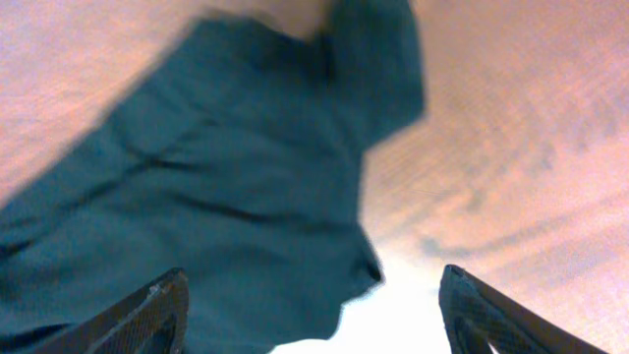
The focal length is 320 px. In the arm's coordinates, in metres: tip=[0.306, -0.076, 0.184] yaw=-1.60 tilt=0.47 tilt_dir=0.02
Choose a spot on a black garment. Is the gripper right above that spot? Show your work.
Black garment: at (206, 187)
Going straight down, the gripper lands at: (318, 223)
Gap right in the image ≈ -0.103 m
Gap up in the image ≈ 0.033 m
Image right, in the arm's axes = (cos(yaw), sin(yaw)) = (cos(-1.60), sin(-1.60)) = (-0.029, -1.000)
Image up, in the arm's axes = (-sin(yaw), cos(yaw)) = (1.000, -0.029)
Move = gap right * image right + gap up * image up = -0.103 * (-0.029, -1.000) + 0.033 * (1.000, -0.029) = (0.036, 0.102) m
New position = tip + move = (0.306, -0.076) + (0.036, 0.102) = (0.342, 0.026) m
Length of the move = sqrt(0.036^2 + 0.102^2) = 0.108 m
Lined up (within 0.02 m)? 0.108 >= 0.02, so no
